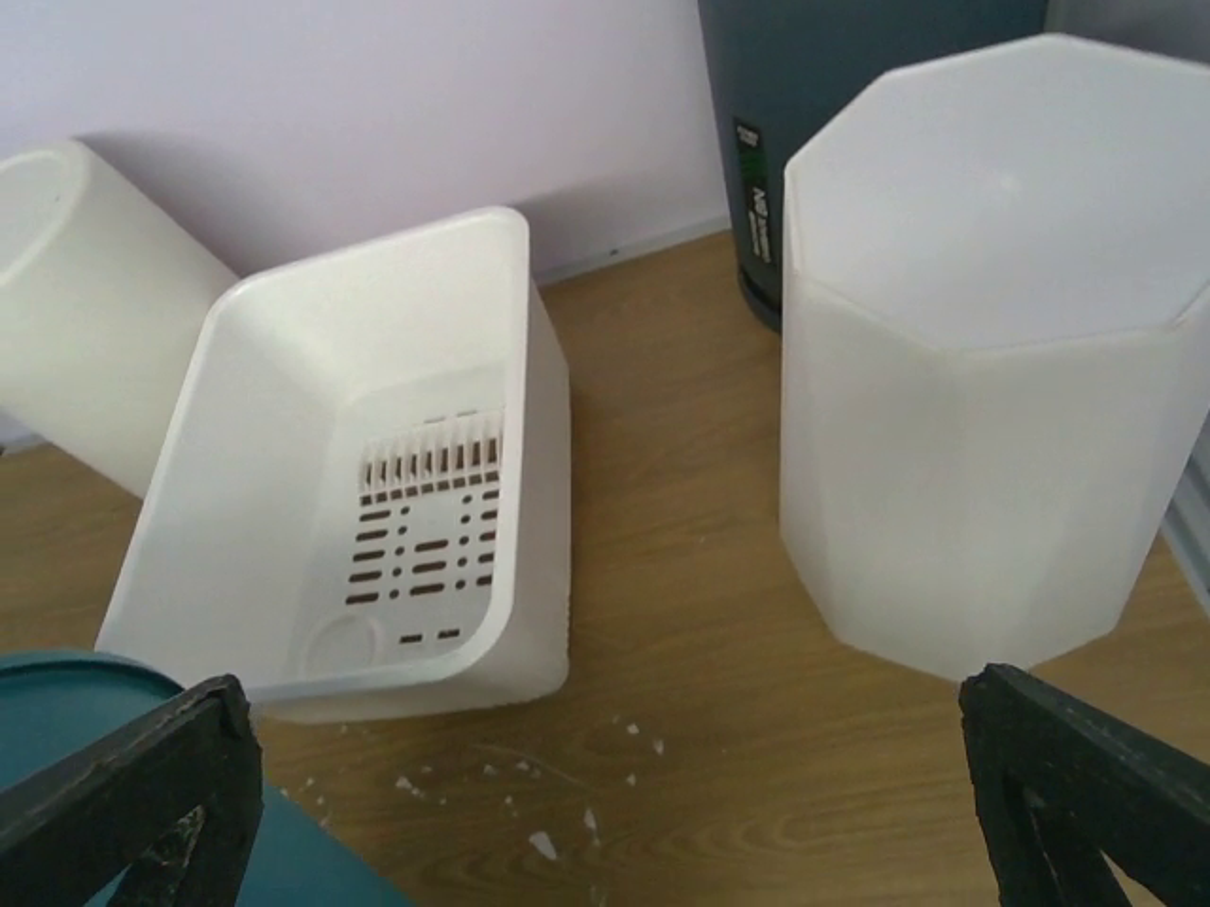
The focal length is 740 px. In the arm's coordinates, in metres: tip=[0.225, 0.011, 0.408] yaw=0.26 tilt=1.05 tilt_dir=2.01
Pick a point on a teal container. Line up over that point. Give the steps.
Teal container: pixel (65, 700)
Going straight down, the gripper lands at: (827, 866)
Gap right in the picture ≈ -0.237 m
Gap up in the picture ≈ 0.043 m
Picture right, in the arm's axes = (cos(yaw), sin(yaw)) = (cos(0.26), sin(0.26)) = (0.966, 0.257)
Picture up, in the arm's axes = (-sin(yaw), cos(yaw)) = (-0.257, 0.966)
Move = gap right × picture right + gap up × picture up = -0.237 × (0.966, 0.257) + 0.043 × (-0.257, 0.966) = (-0.240, -0.019) m
New position = tip + move = (0.225, 0.011) + (-0.240, -0.019) = (-0.015, -0.008) m
Distance to move = √((-0.240)² + (-0.019)²) = 0.241 m
Lined up already (within 0.02 m)? 0.241 ≥ 0.02, so no
